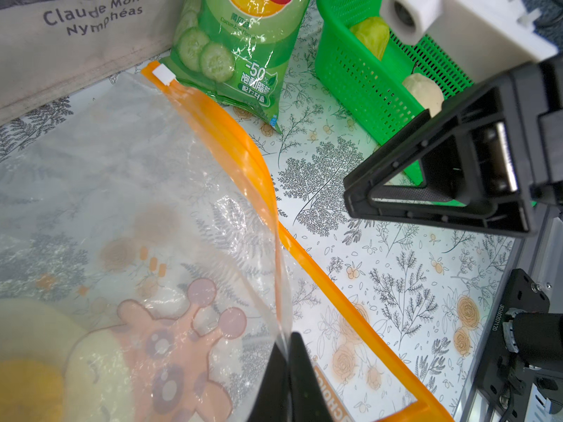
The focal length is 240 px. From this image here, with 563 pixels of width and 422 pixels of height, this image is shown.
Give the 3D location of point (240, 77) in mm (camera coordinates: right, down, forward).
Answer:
(-44, -136, 257)

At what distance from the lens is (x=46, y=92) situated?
240 mm

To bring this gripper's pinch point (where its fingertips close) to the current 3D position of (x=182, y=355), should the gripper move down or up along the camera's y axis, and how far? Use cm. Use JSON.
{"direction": "down", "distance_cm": 6.8}

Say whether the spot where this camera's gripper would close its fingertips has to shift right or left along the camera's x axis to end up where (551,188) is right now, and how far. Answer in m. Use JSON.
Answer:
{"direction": "right", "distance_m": 0.114}

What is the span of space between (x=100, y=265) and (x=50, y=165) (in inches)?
4.15

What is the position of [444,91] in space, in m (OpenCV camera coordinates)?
(0.315, -0.216, 0.451)

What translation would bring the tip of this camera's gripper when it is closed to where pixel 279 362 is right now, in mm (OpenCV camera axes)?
(-2, -4, -18)

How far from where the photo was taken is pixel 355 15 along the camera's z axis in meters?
0.37

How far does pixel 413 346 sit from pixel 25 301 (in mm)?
387

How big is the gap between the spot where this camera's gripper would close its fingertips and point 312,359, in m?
0.18

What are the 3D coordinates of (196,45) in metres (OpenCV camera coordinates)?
(-0.089, -0.162, 0.248)

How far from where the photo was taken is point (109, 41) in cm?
25.1

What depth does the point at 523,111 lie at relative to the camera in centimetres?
9.6

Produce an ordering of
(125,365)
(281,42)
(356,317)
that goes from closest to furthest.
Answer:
(125,365) → (281,42) → (356,317)

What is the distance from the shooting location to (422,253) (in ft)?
1.09

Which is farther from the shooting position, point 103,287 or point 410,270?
point 410,270

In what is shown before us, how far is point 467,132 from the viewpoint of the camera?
0.11 m

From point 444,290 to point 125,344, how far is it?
1.232 ft

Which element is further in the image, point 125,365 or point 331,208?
point 331,208

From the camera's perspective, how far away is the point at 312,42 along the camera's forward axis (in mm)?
404

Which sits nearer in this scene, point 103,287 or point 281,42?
point 103,287

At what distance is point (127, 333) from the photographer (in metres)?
0.20

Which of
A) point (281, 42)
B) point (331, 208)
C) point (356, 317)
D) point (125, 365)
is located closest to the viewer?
point (125, 365)

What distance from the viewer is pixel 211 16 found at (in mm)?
239

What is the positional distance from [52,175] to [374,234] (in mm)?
359

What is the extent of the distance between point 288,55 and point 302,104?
92mm

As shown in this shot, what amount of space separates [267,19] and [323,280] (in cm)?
26.7
